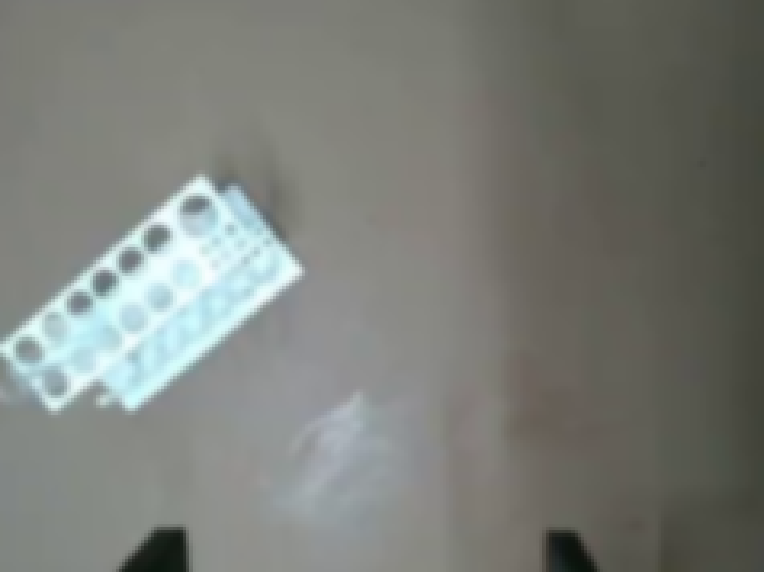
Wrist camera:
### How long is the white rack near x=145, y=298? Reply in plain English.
Roughly 240mm at its longest.

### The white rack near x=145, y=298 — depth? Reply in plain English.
That's 484mm.

